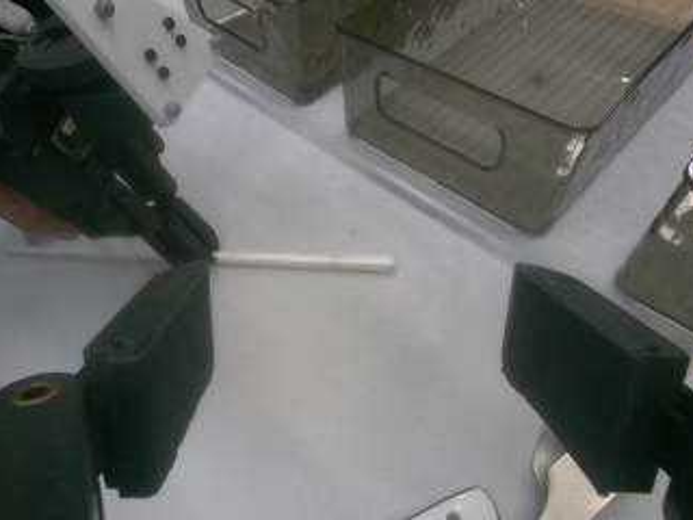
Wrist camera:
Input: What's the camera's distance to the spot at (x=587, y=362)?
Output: 0.078 m or so.
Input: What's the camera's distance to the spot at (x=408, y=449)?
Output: 0.210 m or so.
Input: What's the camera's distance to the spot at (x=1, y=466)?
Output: 0.052 m or so.
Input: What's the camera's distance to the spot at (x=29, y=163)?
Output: 0.172 m or so.
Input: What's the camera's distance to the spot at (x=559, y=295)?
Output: 0.087 m or so.
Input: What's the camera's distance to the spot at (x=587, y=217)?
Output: 0.277 m or so.
